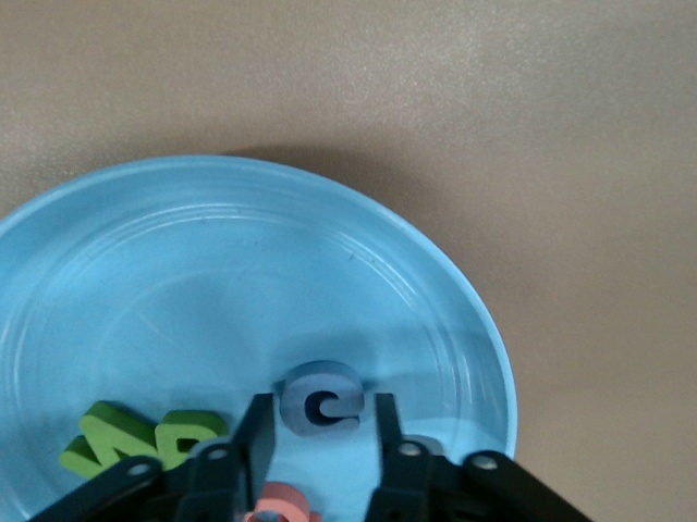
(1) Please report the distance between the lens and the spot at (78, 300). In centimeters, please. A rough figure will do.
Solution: Depth: 15 cm.
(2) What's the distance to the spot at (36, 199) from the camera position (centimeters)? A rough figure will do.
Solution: 12 cm, roughly.
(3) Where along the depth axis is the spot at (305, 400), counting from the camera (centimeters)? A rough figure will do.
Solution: Somewhere near 15 cm.
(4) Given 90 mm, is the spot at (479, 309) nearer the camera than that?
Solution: no
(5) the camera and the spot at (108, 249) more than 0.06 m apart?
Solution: yes
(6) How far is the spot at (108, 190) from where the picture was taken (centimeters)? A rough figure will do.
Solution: 12 cm.
